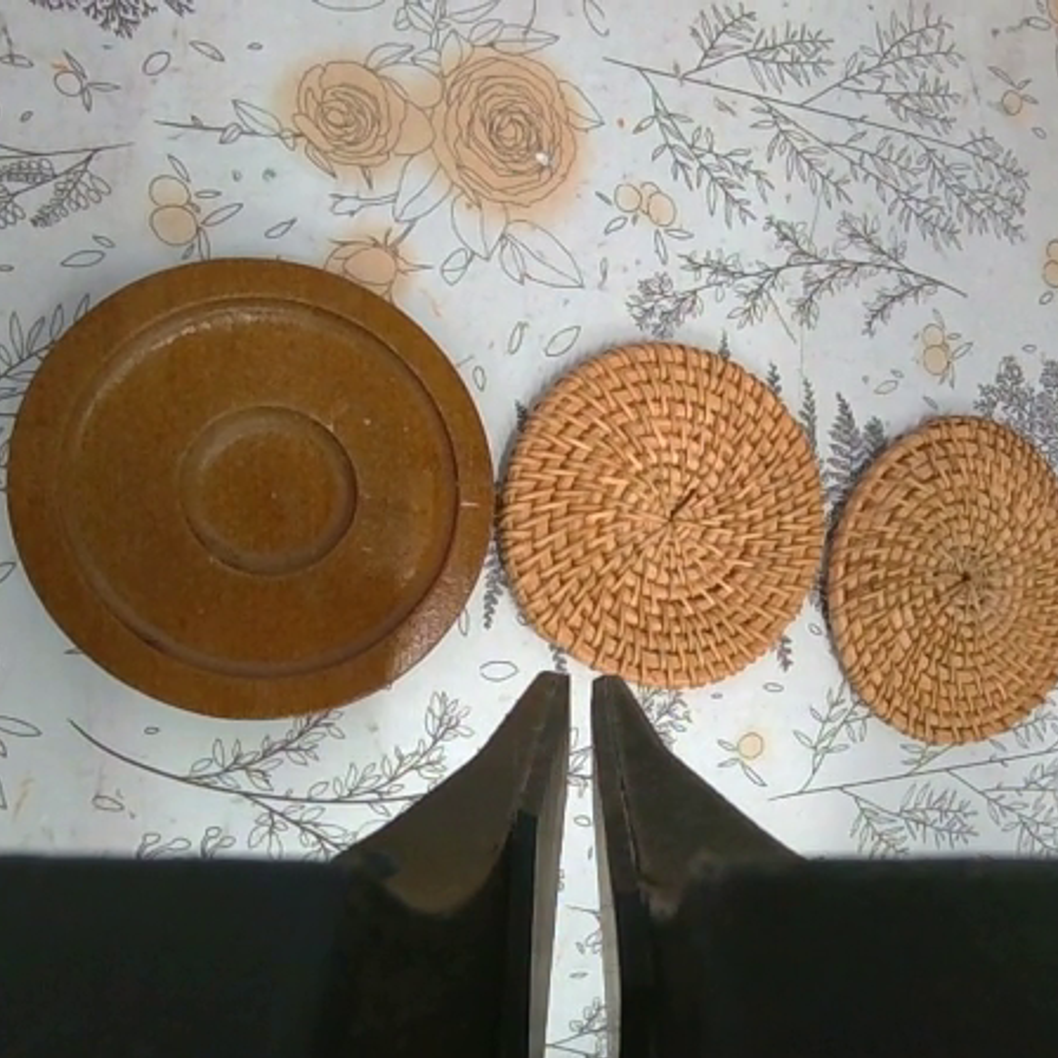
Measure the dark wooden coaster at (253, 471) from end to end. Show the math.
Actual span ≈ 10.8 cm
Edge pixels: (10, 488), (492, 488)
Span in pixels = 492 - 10 = 482 px
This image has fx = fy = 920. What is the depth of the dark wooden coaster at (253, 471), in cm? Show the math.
Distance from the camera = focal length * actual span / span in pixels = 920 * 10.8 / 482 = 20.6 cm
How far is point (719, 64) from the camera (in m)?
0.27
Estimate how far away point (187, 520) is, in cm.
21.4
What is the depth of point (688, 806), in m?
0.09
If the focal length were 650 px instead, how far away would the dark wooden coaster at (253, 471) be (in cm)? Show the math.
Distance from the camera = focal length * actual span / span in pixels = 650 * 10.8 / 482 = 14.6 cm
